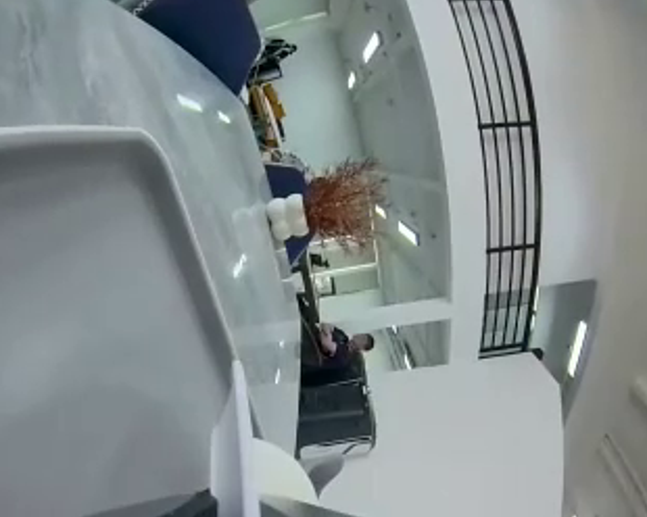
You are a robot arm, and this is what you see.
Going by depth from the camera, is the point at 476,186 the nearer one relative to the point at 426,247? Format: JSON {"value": true}
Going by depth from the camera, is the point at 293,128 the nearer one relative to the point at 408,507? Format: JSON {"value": false}
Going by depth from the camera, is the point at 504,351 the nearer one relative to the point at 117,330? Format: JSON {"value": false}
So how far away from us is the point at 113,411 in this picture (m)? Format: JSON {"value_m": 0.10}
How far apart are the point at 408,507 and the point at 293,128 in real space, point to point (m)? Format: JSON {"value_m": 6.07}
